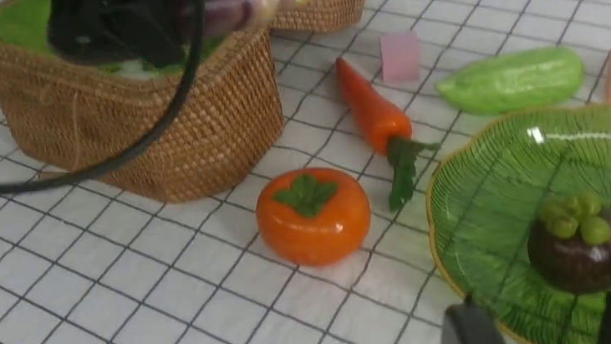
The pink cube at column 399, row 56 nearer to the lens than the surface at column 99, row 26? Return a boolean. False
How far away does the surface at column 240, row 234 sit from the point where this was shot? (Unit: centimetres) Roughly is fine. 64 centimetres
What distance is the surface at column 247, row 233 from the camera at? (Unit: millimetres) 639 millimetres
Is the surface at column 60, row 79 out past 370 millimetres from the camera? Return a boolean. True
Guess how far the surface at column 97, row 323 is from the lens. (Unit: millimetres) 588 millimetres
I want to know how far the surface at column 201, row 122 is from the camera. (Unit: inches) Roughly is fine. 24 inches
